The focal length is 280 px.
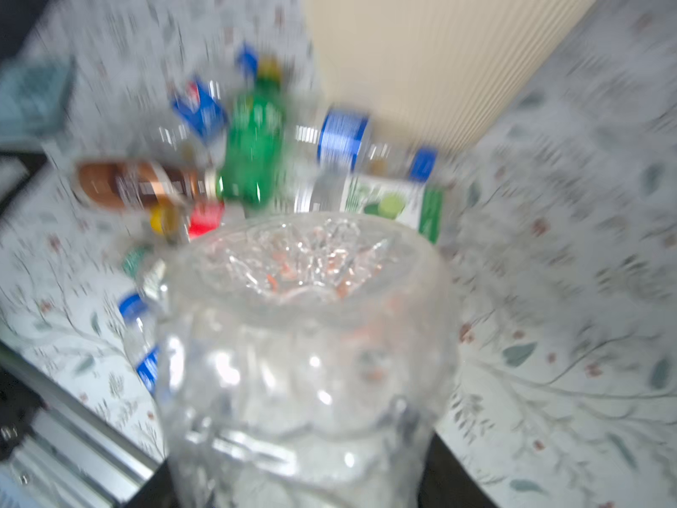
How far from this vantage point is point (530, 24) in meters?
0.177

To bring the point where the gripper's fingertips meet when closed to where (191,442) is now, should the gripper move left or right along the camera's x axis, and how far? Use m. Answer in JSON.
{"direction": "left", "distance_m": 0.027}

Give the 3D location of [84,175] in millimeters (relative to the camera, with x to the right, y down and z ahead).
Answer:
(-277, -80, 284)

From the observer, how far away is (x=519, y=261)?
30.3 cm

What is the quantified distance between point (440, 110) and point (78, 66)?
0.530 meters

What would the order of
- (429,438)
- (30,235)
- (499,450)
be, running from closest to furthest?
1. (429,438)
2. (499,450)
3. (30,235)

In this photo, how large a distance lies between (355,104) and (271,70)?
4.26 inches

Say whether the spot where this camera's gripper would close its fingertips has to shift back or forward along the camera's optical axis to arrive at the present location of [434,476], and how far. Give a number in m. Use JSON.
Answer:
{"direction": "back", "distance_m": 0.028}

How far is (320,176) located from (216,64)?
222 millimetres

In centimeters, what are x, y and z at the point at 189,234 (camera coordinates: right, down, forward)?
(-14.8, -1.9, 26.9)

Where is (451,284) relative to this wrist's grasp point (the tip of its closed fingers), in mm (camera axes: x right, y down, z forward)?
(123, -20, 207)

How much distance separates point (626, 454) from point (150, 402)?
45.0 centimetres

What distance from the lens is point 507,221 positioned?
31.1 cm

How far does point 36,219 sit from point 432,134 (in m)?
0.516

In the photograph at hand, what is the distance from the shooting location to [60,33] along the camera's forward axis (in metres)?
0.410

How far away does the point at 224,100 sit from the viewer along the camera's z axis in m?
0.314

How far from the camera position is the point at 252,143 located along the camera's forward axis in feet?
0.932

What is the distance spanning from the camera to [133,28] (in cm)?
40.0

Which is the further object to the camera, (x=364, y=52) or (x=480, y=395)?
(x=480, y=395)

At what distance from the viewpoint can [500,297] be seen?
29.8 centimetres

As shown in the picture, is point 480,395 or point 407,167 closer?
point 480,395

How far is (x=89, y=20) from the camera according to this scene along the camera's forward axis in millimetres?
411

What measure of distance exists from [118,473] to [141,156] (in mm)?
352

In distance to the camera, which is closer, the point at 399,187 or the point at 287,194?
the point at 399,187

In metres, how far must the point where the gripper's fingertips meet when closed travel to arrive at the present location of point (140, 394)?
0.312

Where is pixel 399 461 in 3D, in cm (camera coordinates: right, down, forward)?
(1.5, 4.8, 7.4)

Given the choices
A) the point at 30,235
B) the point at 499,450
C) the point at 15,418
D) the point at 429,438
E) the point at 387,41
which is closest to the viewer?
the point at 429,438
